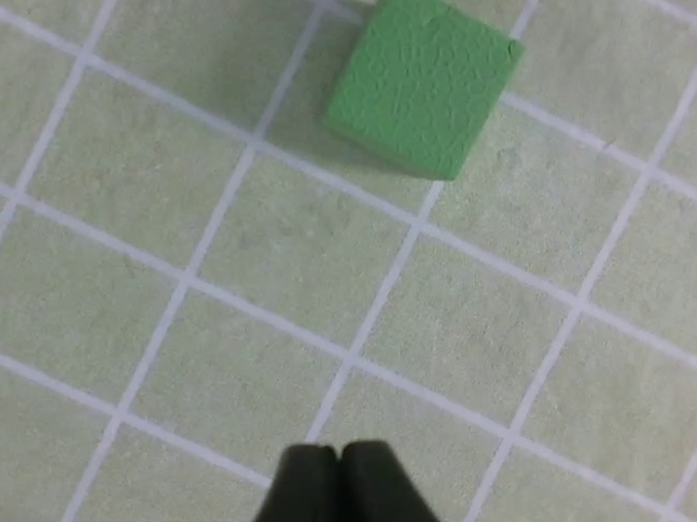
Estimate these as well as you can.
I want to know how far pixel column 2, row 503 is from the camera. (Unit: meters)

0.256

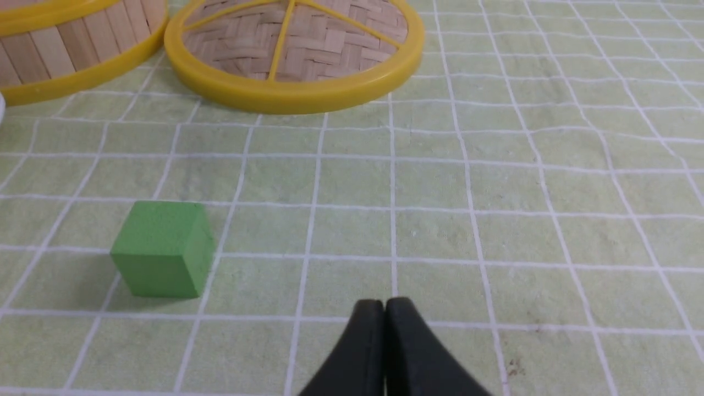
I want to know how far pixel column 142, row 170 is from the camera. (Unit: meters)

0.326

